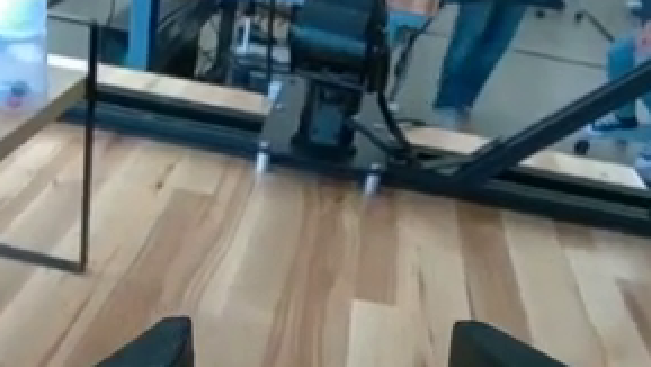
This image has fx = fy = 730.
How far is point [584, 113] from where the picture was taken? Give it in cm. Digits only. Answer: 66.4
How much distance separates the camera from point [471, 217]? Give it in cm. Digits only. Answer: 68.6
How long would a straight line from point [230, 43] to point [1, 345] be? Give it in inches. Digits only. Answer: 91.9
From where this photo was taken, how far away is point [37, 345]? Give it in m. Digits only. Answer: 0.427
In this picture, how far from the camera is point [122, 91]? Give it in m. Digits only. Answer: 0.769
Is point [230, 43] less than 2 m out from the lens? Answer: No
